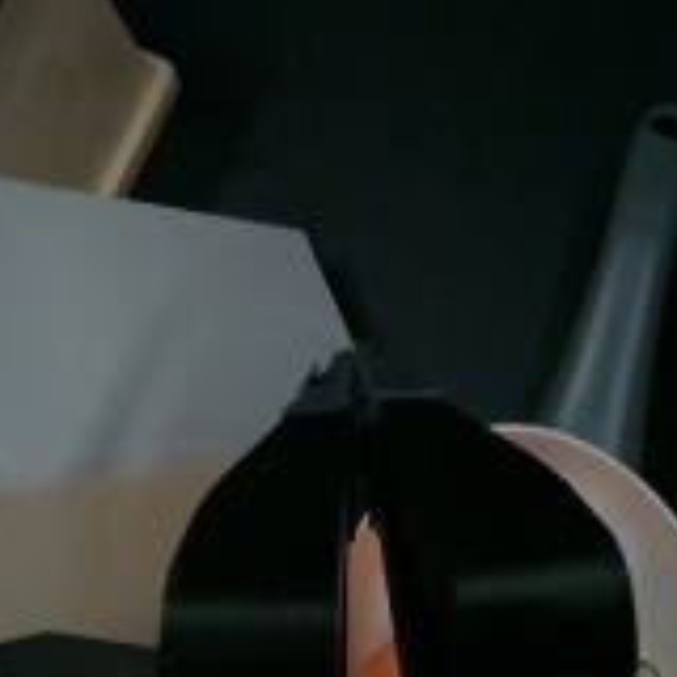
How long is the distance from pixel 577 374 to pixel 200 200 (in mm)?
183

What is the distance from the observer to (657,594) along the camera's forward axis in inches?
7.85

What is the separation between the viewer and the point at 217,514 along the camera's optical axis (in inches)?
3.35

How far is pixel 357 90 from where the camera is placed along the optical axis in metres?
0.309

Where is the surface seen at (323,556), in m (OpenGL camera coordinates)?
(-0.002, -0.019, -0.077)

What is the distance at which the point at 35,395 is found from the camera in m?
0.148

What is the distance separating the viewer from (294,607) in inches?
2.84

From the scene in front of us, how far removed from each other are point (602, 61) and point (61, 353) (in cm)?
23.2

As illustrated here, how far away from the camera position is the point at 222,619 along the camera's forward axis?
7.2cm

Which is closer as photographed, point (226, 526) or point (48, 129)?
point (226, 526)

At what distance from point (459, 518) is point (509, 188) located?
20.8 centimetres

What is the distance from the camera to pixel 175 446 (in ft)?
0.548

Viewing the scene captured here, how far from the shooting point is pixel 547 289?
0.837 feet

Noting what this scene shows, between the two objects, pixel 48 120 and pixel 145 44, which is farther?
pixel 145 44

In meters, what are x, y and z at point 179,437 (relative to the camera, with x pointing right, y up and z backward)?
(-0.040, -0.019, -0.169)

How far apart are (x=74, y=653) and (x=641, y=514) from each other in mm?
211

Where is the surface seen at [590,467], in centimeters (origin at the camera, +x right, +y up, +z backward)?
(7.6, -2.9, -20.4)

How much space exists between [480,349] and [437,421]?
15.5cm

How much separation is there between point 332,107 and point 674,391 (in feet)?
0.562

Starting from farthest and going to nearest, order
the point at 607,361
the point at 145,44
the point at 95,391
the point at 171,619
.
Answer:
the point at 145,44 → the point at 607,361 → the point at 95,391 → the point at 171,619

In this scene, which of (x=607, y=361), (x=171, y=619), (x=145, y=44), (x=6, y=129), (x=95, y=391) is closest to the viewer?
(x=171, y=619)

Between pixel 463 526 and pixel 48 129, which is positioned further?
pixel 48 129

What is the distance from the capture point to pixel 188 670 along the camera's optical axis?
71 millimetres
